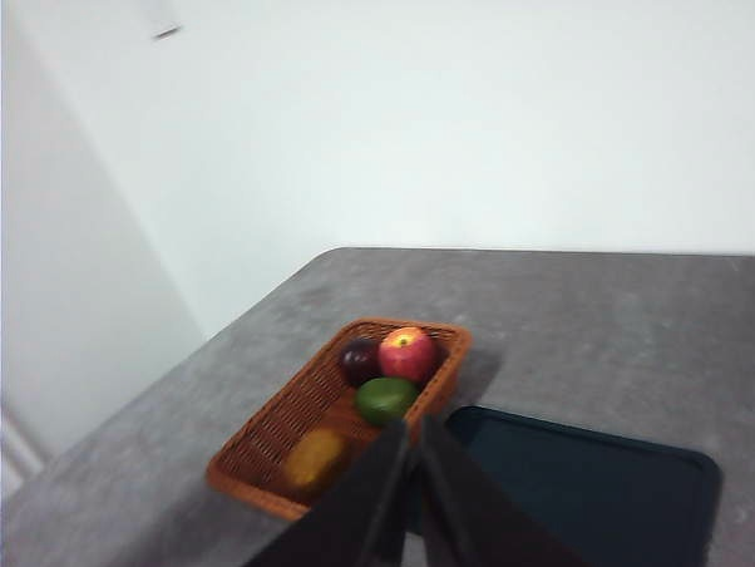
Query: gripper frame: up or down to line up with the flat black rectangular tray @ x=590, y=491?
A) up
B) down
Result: B
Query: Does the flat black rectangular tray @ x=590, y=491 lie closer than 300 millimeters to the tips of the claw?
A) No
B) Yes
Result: A
